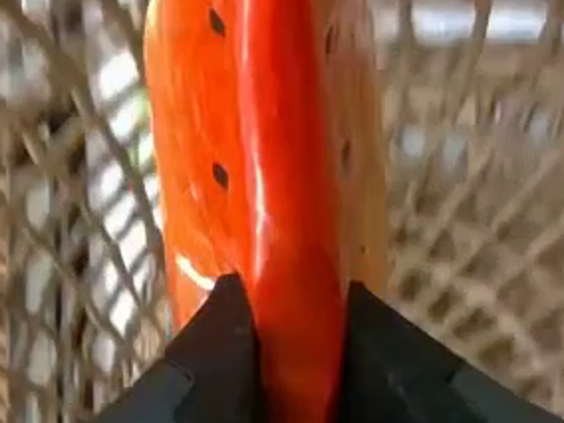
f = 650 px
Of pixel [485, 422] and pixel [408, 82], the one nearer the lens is pixel [485, 422].
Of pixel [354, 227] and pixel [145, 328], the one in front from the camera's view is pixel [354, 227].
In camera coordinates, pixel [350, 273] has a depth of 9.5 cm.
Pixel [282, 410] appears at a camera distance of 8.5 cm.
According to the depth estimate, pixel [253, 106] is 8.1 cm from the camera.
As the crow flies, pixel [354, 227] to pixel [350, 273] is 0.7 cm.
